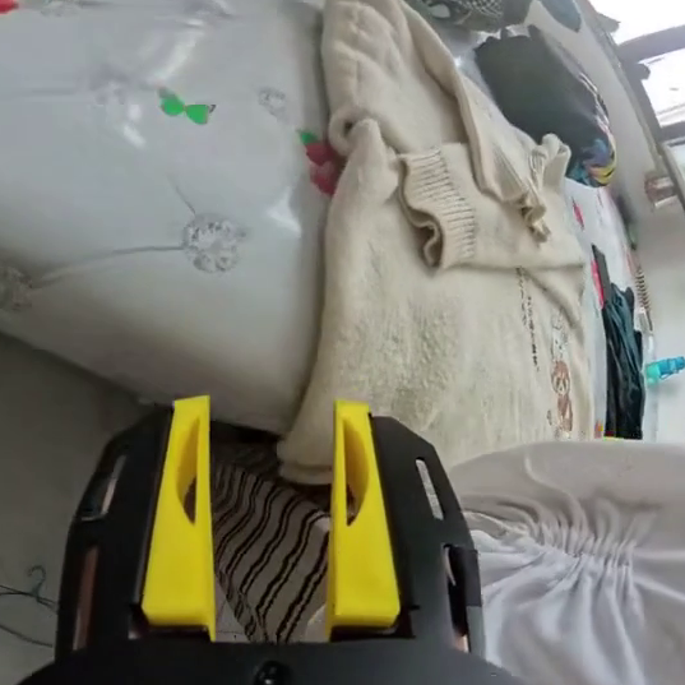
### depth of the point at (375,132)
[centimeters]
That's 24.9 cm.

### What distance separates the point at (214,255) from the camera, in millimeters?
About 194 mm.

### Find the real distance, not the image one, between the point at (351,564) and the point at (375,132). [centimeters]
Approximately 27.4 cm.

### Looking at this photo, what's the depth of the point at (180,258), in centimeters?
Its depth is about 18.2 cm.

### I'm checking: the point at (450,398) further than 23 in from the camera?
No.

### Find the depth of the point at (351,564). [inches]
The camera is 2.6 in from the point at (351,564).

